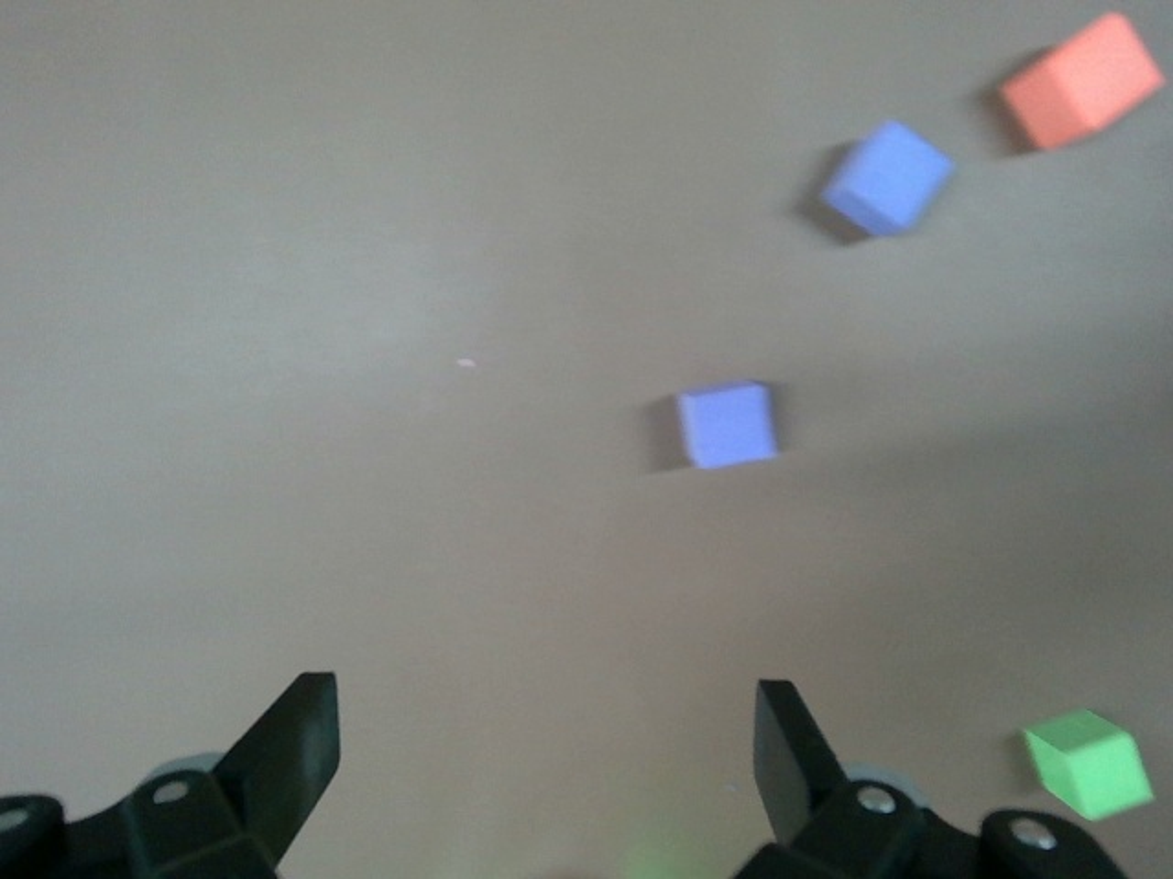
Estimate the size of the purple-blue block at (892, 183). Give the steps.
True span ≈ 7.2 cm
Edge pixels: (851, 154), (925, 207)
Apparent span = √((925 - 851)² + (207 - 154)²) = 91 px
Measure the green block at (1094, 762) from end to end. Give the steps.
True span ≈ 8.5 cm
Edge pixels: (1042, 781), (1137, 747)
Apparent span = √((1137 - 1042)² + (781 - 747)²) = 101 px
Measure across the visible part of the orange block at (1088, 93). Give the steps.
True span ≈ 7.1 cm
Edge pixels: (1057, 46), (1109, 123)
Apparent span = √((1109 - 1057)² + (123 - 46)²) = 93 px
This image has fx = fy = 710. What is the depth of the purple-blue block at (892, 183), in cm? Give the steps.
Distance from the camera = focal length × true span / apparent span = 710 × 7.2 / 91 = 56.2 cm
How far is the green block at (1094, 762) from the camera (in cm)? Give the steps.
Distance from the camera = focal length × true span / apparent span = 710 × 8.5 / 101 = 59.8 cm
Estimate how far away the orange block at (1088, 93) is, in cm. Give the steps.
Distance from the camera = focal length × true span / apparent span = 710 × 7.1 / 93 = 54.2 cm
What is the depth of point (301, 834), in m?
0.692
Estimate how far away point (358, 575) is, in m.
0.650
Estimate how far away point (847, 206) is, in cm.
58.2
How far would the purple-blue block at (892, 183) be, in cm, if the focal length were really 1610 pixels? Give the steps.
Distance from the camera = focal length × true span / apparent span = 1610 × 7.2 / 91 = 127.4 cm
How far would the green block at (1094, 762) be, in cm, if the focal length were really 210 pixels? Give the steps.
Distance from the camera = focal length × true span / apparent span = 210 × 8.5 / 101 = 17.7 cm
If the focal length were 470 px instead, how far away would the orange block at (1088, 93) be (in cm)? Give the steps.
Distance from the camera = focal length × true span / apparent span = 470 × 7.1 / 93 = 35.9 cm
